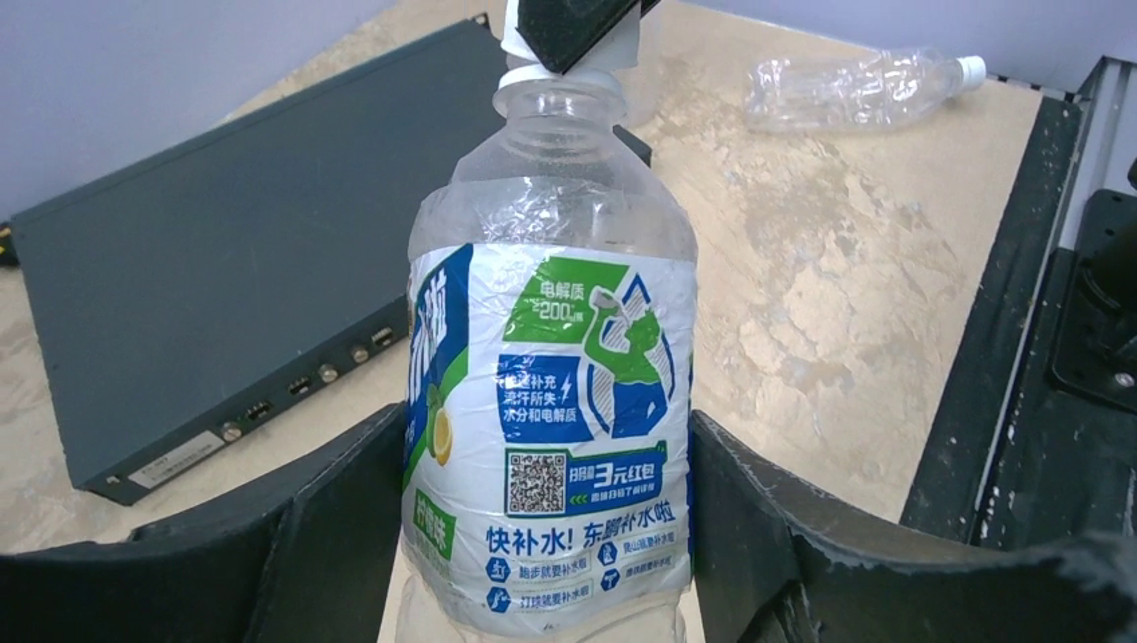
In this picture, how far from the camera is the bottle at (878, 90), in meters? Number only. 0.509
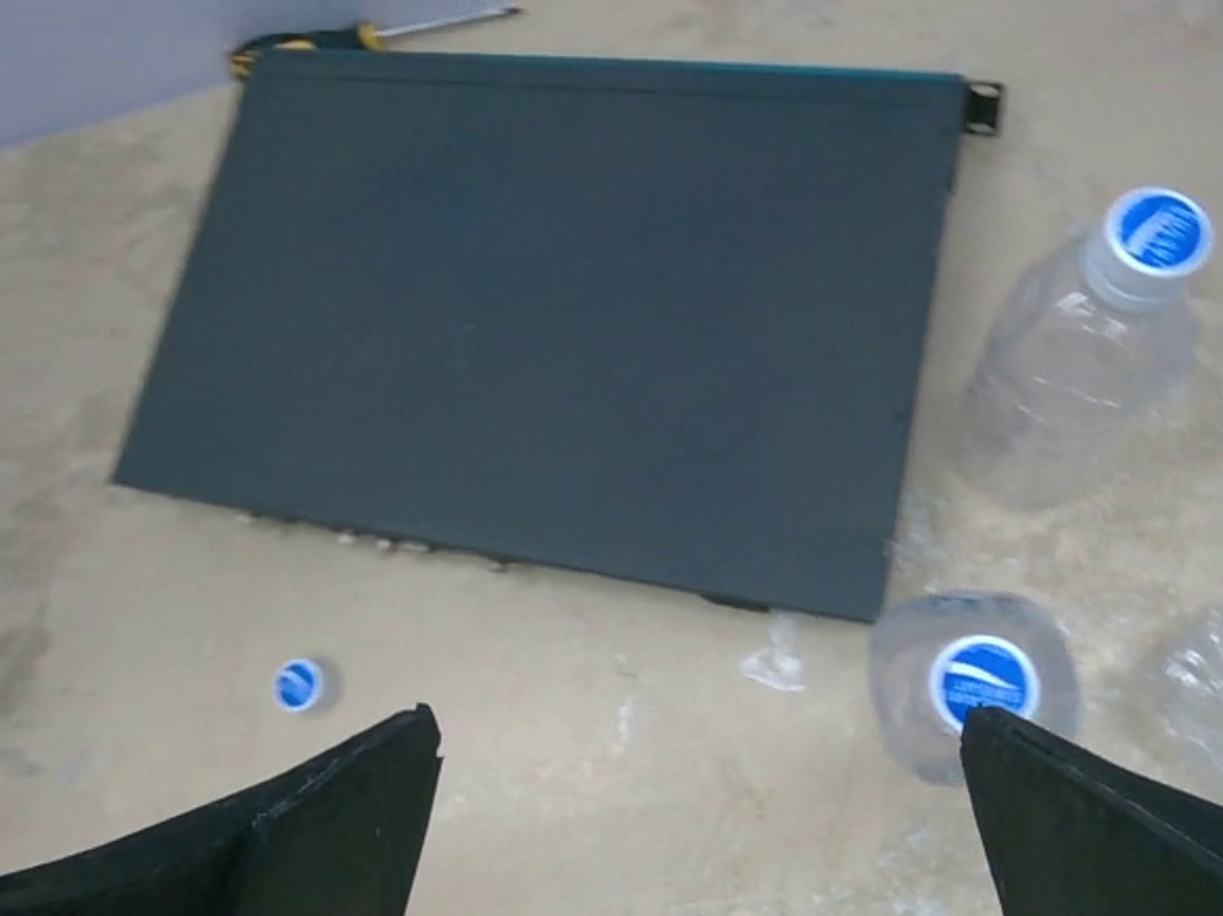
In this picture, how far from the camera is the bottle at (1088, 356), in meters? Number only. 0.305
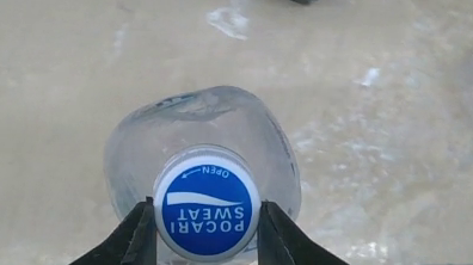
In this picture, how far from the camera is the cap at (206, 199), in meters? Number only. 0.135
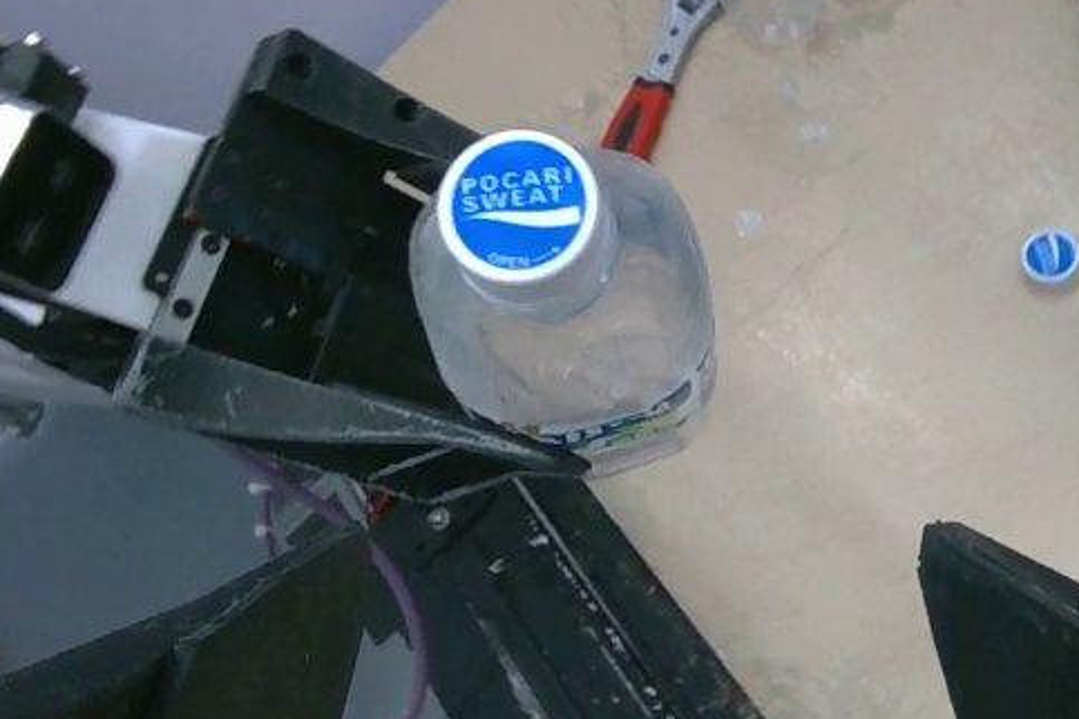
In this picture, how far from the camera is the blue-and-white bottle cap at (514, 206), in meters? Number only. 0.173
